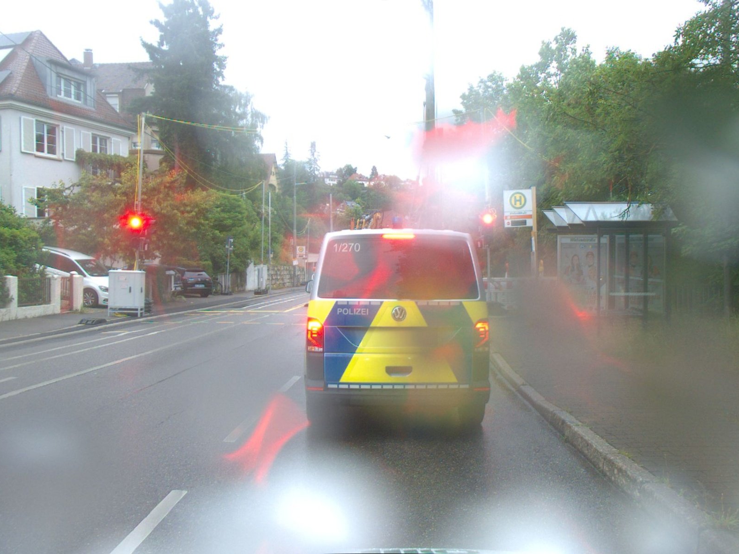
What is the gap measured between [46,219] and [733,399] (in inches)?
1225

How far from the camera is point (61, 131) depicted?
3675cm

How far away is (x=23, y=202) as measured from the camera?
113ft

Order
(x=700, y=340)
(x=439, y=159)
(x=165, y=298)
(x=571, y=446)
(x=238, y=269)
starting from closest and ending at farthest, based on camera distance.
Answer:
(x=571, y=446)
(x=700, y=340)
(x=165, y=298)
(x=238, y=269)
(x=439, y=159)

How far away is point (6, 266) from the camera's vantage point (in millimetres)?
20020

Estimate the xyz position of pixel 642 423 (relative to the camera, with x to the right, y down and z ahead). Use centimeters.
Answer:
(259, 132, 703)

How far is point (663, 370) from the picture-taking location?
1099 centimetres

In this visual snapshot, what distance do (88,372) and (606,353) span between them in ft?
27.9

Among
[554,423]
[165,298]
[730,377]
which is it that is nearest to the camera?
[554,423]

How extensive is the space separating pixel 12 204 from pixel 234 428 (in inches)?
1203

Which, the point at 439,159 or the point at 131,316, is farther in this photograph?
the point at 439,159

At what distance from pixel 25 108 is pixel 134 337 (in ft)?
72.9

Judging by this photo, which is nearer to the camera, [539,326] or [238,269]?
[539,326]

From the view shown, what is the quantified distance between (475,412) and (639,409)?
1901 mm

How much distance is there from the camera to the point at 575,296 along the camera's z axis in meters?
19.0

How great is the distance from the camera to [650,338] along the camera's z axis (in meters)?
12.6

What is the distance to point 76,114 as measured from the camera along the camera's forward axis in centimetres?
3737

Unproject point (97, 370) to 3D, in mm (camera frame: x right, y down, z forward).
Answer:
(-4163, 1370, 11490)

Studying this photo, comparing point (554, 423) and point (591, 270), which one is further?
point (591, 270)

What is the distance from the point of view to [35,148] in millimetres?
34945

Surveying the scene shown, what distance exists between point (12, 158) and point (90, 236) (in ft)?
18.5

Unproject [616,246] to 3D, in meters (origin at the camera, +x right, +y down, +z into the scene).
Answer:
(6.25, -0.73, 18.75)

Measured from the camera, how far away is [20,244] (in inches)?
819
